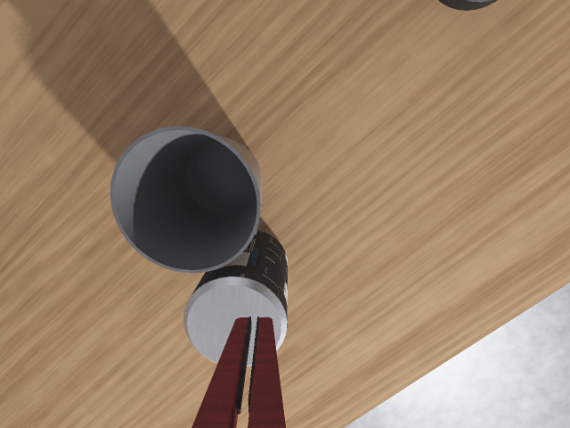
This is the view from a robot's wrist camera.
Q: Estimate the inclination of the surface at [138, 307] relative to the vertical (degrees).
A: 90 degrees
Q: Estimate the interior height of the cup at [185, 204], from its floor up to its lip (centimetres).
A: 10.6 centimetres
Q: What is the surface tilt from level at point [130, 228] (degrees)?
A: 86 degrees
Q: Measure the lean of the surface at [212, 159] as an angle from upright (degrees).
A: 90 degrees
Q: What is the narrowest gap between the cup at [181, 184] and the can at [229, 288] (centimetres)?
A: 0.9 centimetres
